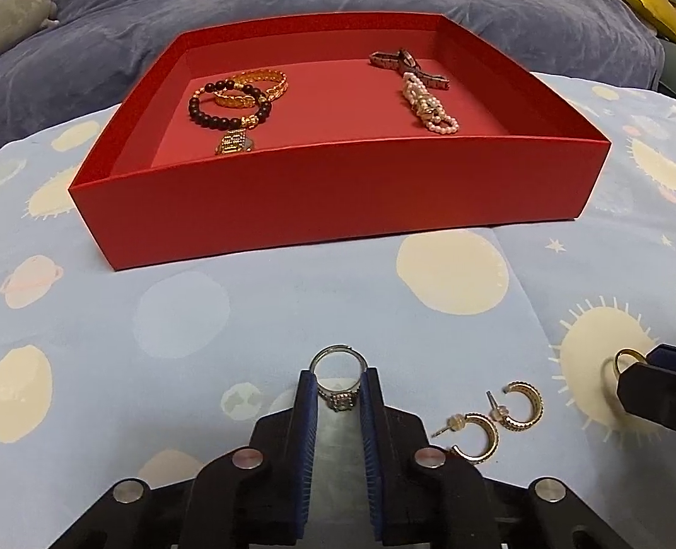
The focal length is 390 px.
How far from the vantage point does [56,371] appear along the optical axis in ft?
0.42

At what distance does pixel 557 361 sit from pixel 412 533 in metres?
0.10

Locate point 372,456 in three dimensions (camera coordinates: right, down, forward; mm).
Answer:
(8, 42, 82)

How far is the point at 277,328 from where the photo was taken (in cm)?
14.3

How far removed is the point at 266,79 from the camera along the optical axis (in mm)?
291

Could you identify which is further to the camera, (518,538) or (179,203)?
(179,203)

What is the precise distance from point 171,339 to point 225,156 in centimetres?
7.1

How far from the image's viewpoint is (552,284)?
0.16 meters

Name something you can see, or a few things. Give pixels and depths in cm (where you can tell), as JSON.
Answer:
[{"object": "silver ring", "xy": [338, 376]}, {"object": "blue cloth", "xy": [277, 306], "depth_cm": 15.0}, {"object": "red tray", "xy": [340, 198], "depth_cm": 15.4}]

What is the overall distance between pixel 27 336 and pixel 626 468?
255 millimetres

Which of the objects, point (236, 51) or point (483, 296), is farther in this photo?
point (236, 51)

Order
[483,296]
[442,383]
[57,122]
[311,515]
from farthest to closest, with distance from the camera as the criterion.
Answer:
[57,122] > [483,296] > [442,383] > [311,515]

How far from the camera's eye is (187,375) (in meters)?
0.13

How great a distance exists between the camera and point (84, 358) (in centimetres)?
13.2

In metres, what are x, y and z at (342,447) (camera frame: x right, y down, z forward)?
(0.001, 0.054, 0.114)

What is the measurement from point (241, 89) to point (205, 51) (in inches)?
3.14

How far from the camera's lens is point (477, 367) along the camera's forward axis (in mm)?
132

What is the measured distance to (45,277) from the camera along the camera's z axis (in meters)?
0.16
